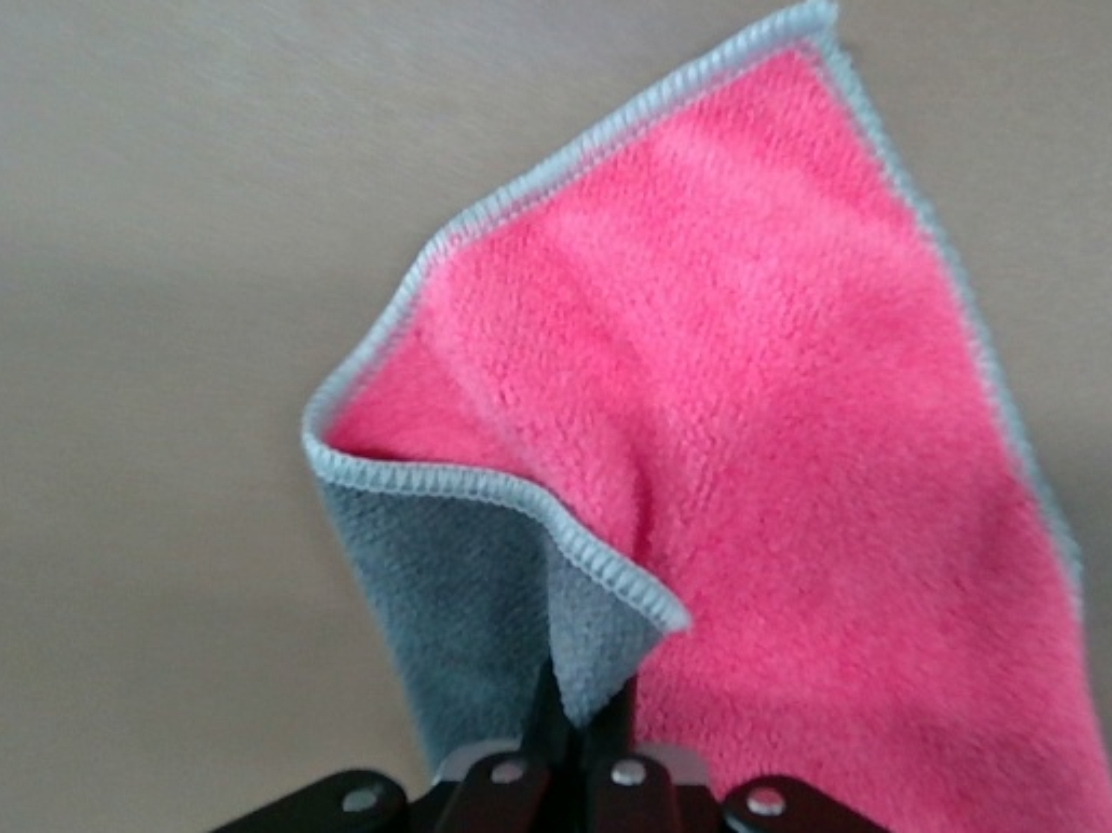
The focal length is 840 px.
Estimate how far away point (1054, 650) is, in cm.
15.9
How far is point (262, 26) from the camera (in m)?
0.154
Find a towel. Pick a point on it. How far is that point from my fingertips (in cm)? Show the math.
Where the fingertips would meet: pixel (593, 713), depth ≈ 16.4 cm
Towel: pixel (674, 426), depth ≈ 15.3 cm
Forward = object depth − fingertip depth = 15.3 − 16.4 = -1.1 cm
Right of the fingertips ≈ 1.6 cm
Down from the fingertips ≈ -5.7 cm
Distance = √(forward² + right² + down²) = √((-1.1)² + 1.6² + (-5.7)²) = 6.0 cm
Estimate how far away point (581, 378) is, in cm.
15.2
